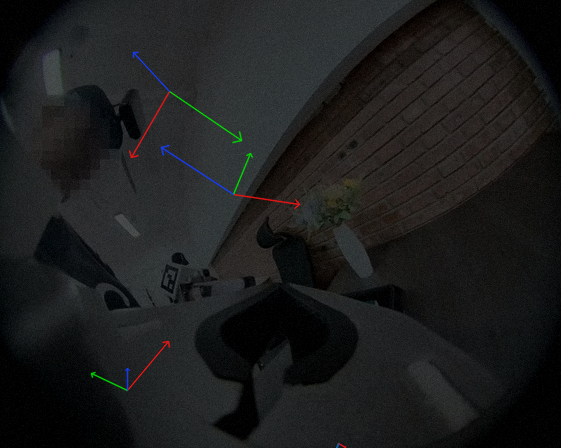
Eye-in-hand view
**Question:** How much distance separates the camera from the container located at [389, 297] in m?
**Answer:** 0.181 m

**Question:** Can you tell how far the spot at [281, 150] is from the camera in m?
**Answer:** 0.644 m

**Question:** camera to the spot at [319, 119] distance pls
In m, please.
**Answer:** 0.521 m

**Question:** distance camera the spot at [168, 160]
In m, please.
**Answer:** 1.704 m

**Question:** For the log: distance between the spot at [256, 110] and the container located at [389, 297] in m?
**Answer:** 0.885 m

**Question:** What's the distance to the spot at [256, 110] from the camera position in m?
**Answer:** 0.573 m

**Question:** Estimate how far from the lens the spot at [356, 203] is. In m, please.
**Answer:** 0.390 m

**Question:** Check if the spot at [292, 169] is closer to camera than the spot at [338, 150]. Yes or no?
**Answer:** No

